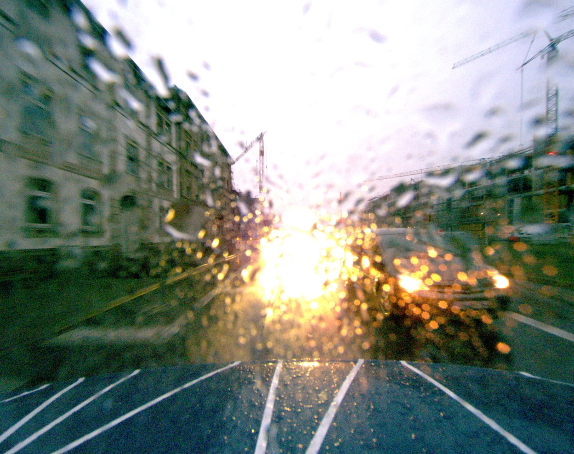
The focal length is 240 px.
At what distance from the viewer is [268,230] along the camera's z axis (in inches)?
2156

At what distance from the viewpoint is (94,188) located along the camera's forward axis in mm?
12117

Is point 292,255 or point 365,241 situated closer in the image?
point 365,241

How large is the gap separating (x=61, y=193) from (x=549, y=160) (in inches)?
2441

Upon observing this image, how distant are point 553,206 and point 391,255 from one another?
5666cm

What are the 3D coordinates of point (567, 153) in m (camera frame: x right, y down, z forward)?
(45.65, -11.73, 40.69)

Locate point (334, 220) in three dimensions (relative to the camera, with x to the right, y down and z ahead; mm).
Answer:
(10060, -1215, 51407)

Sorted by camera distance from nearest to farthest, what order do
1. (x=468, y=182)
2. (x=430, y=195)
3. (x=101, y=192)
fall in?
(x=101, y=192)
(x=468, y=182)
(x=430, y=195)

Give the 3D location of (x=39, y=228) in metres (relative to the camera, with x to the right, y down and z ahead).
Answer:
(-10.05, 0.07, 9.43)

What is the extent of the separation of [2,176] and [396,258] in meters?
13.1

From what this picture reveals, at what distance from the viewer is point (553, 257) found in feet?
47.6

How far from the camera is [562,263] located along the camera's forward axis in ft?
39.2

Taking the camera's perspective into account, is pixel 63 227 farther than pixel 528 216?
No

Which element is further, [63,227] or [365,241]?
[63,227]

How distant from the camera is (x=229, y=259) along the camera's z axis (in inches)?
682

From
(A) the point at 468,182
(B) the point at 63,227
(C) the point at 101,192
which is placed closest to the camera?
(B) the point at 63,227

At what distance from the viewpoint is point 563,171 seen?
41075 millimetres

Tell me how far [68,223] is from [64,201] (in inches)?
38.7

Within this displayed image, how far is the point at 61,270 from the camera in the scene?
9.77 meters

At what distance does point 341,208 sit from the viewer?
46268mm

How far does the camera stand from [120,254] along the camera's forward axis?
13474 mm

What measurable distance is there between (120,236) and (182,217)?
7711 mm

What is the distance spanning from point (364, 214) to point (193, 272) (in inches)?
1015
